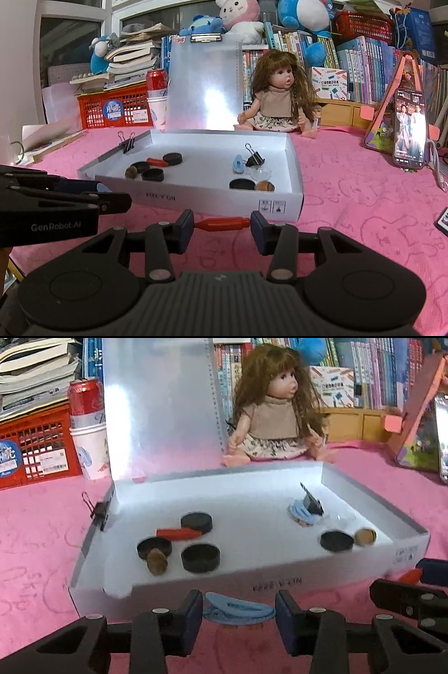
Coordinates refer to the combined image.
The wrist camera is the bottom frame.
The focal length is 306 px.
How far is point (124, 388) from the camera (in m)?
0.491
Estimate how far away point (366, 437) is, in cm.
68.0
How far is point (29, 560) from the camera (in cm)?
26.9
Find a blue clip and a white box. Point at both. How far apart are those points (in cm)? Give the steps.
Blue clip: at (239, 614), depth ≈ 14.7 cm
White box: at (365, 560), depth ≈ 22.7 cm
Offset across the image ≈ 10.1 cm
Depth offset = 22.7 - 14.7 = 8.0 cm
Straight-line distance = sqrt(offset across the image^2 + depth offset^2) = sqrt(10.1^2 + 8.0^2) = 12.9 cm
